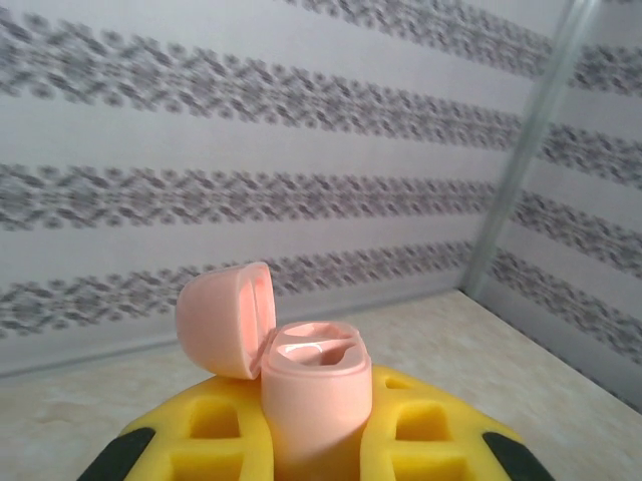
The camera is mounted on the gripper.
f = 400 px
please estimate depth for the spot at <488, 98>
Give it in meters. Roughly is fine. 0.69 m
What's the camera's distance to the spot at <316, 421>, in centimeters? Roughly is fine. 6 cm
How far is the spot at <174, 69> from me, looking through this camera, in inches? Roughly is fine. 16 in
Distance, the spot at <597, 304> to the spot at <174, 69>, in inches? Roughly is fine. 30 in
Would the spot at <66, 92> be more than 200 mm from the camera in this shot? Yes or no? yes
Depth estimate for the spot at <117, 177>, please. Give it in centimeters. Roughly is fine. 43 cm
